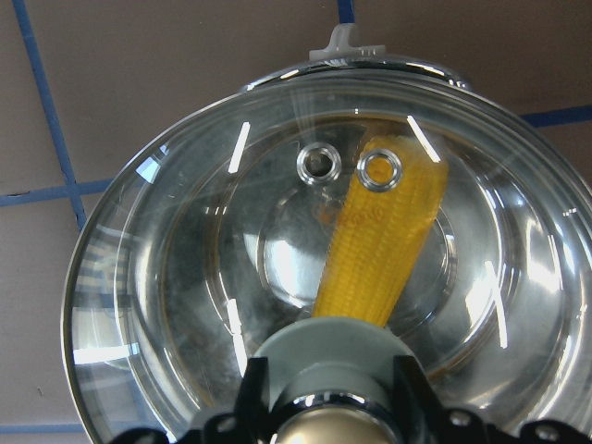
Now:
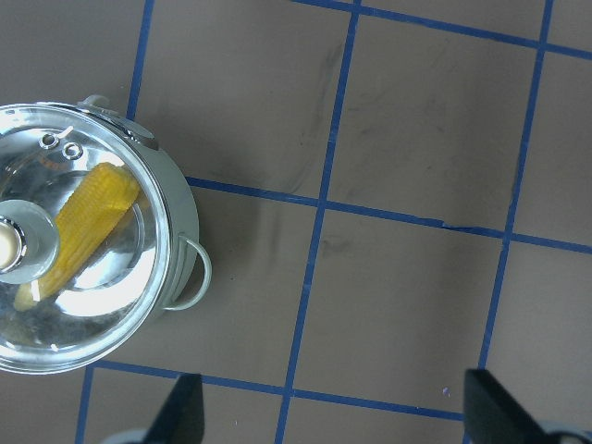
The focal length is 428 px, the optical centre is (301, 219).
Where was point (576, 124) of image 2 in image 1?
out of view
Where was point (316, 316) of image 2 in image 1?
out of view
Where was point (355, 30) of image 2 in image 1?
out of view
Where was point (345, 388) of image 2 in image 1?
out of view
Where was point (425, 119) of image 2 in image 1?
out of view
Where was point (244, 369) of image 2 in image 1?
out of view
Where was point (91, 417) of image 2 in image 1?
out of view
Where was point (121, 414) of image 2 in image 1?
out of view
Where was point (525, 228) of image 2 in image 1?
out of view
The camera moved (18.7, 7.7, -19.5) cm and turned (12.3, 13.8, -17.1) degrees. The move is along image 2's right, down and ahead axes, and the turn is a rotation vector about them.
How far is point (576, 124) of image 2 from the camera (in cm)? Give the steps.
Same point in image 1: out of view, so can't triangulate
Estimated depth ≈ 53.4 cm
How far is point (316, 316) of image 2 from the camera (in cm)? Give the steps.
Same point in image 1: out of view, so can't triangulate
Estimated depth ≈ 53.2 cm
